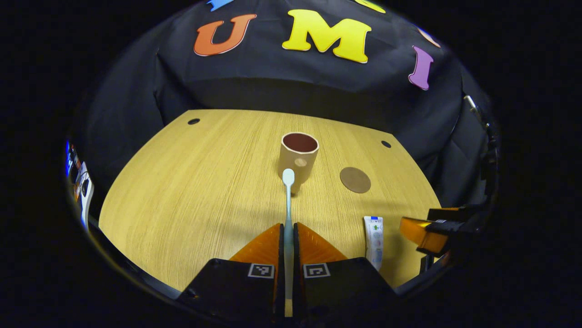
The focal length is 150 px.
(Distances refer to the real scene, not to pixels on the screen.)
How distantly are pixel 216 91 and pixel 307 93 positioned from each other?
1.240 feet

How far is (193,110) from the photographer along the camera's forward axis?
534 millimetres

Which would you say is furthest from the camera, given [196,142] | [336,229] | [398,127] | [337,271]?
[398,127]

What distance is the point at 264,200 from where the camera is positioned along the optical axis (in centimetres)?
27.3

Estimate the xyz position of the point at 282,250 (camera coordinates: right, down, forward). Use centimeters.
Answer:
(-0.6, 7.3, 9.5)

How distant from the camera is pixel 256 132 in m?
0.445

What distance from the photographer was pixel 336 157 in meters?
0.399

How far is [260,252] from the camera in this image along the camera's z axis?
0.090 metres

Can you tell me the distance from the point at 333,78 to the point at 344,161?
0.362 m

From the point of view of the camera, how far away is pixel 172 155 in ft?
1.057

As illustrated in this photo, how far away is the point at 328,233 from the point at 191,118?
2.194ft

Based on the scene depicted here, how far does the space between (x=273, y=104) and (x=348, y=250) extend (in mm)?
589

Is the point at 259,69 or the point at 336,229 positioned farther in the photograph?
the point at 259,69

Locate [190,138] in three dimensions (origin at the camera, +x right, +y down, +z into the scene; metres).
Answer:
(-0.329, -0.108, 0.389)

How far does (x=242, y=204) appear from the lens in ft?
0.850

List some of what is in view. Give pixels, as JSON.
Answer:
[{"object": "toothbrush", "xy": [288, 195]}]

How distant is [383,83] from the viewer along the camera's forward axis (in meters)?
0.406

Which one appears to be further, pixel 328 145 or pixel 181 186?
pixel 328 145
